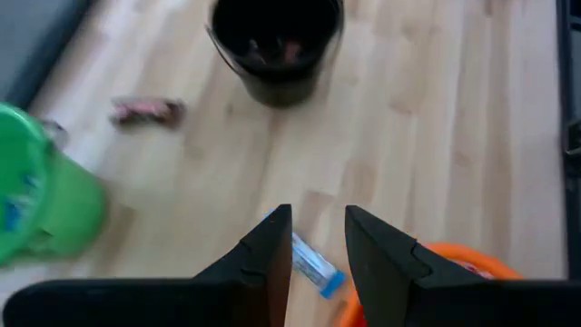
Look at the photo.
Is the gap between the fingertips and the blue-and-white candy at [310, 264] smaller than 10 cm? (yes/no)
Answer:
no
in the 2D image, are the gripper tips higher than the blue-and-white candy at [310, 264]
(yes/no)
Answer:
yes
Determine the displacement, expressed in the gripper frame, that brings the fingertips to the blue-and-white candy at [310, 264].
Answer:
0.9 cm to the right, 16.5 cm down, 18.1 cm forward
